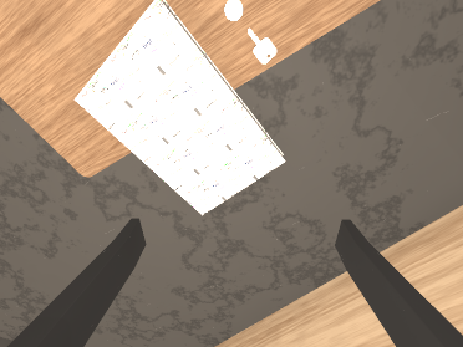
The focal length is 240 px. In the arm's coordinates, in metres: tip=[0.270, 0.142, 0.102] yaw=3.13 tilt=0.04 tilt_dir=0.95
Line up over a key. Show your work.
Key: pixel (263, 47)
Where the gripper would land: (243, 122)
Error right in the image ≈ 0.022 m
Error up in the image ≈ 0.082 m
Image right, in the arm's axes = (cos(yaw), sin(yaw)) = (cos(3.13), sin(3.13)) = (-1.000, 0.012)
Image up, in the arm's axes = (-sin(yaw), cos(yaw)) = (-0.012, -1.000)
Move = error right × image right + error up × image up = 0.022 × (-1.000, 0.012) + 0.082 × (-0.012, -1.000) = (-0.023, -0.082) m
Target = tip + move = (0.270, 0.142) + (-0.023, -0.082) = (0.247, 0.060) m
Distance to move = √((-0.023)² + (-0.082)²) = 0.085 m
Already lined up (within 0.02 m)? 0.085 ≥ 0.02, so no
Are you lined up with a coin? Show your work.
Coin: pixel (233, 9)
Where the gripper would land: (243, 122)
Error right in the image ≈ -0.012 m
Error up in the image ≈ 0.119 m
Image right, in the arm's axes = (cos(yaw), sin(yaw)) = (cos(3.13), sin(3.13)) = (-1.000, 0.012)
Image up, in the arm's axes = (-sin(yaw), cos(yaw)) = (-0.012, -1.000)
Move = error right × image right + error up × image up = -0.012 × (-1.000, 0.012) + 0.119 × (-0.012, -1.000) = (0.011, -0.119) m
Target = tip + move = (0.270, 0.142) + (0.011, -0.119) = (0.281, 0.023) m
Distance to move = √(0.011² + (-0.119)²) = 0.120 m
Lined up (within 0.02 m)? 0.120 ≥ 0.02, so no
